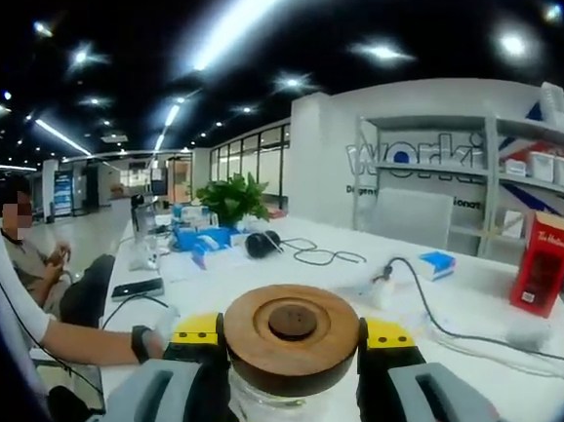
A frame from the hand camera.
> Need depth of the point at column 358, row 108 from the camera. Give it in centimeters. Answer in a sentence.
The distance between the lens and the point at column 358, row 108 is 270.2 cm.
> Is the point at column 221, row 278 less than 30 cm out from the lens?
No
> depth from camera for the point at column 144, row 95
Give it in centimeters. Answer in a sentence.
The point at column 144, row 95 appears at a camera distance of 266.3 cm.
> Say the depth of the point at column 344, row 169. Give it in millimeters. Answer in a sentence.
From where the picture was taken, the point at column 344, row 169 is about 2992 mm away.
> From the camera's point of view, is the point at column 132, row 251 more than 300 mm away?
Yes
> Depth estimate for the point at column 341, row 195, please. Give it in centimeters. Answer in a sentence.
The z-distance from the camera to the point at column 341, row 195 is 307.0 cm.
